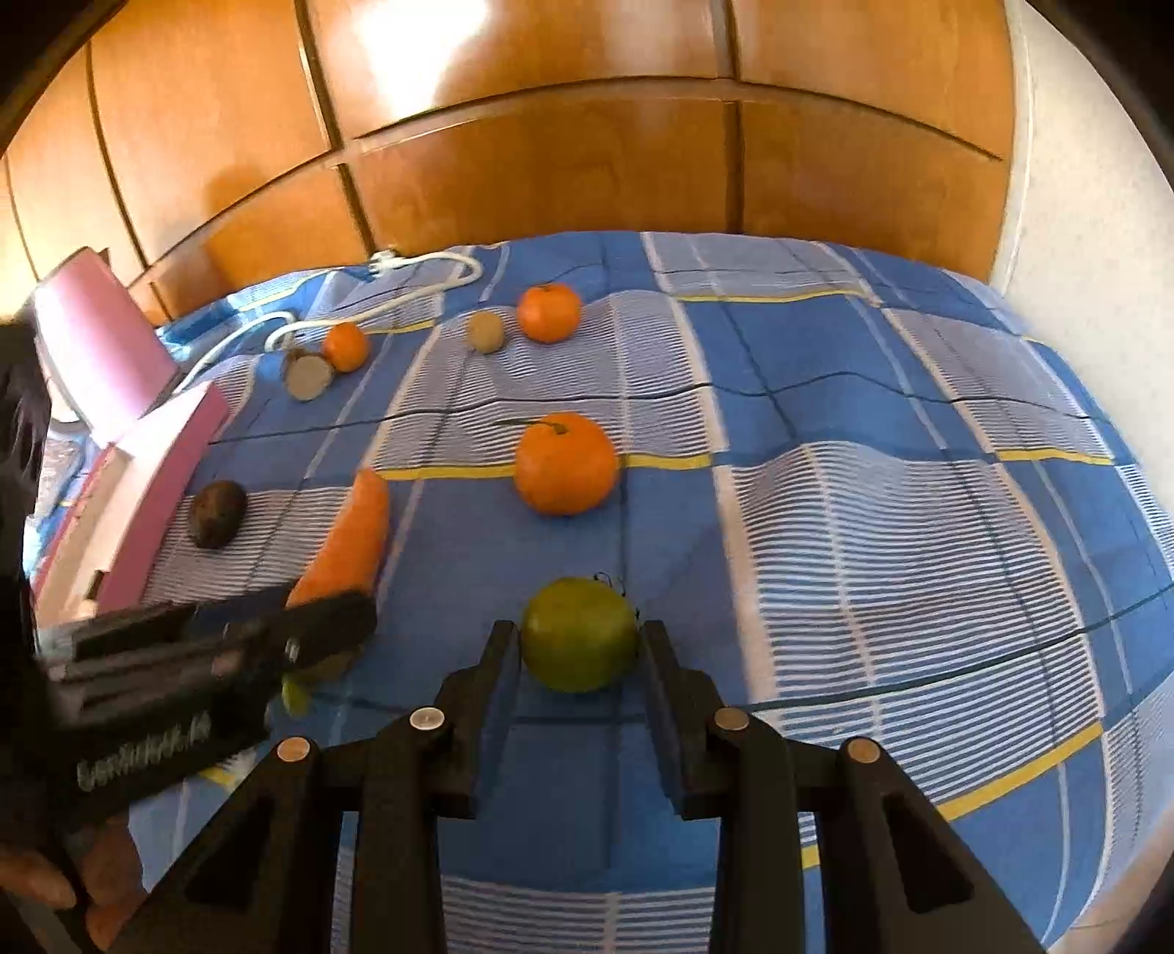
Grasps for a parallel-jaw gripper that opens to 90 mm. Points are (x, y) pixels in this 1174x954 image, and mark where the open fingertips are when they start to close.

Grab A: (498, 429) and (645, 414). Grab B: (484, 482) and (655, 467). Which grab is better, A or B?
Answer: B

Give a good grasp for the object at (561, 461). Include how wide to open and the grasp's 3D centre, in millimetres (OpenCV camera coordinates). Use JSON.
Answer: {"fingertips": [[486, 482], [653, 470]], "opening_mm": 66, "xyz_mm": [-4, -14, 175]}

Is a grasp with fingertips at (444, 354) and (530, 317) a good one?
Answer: No

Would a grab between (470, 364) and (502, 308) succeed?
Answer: Yes

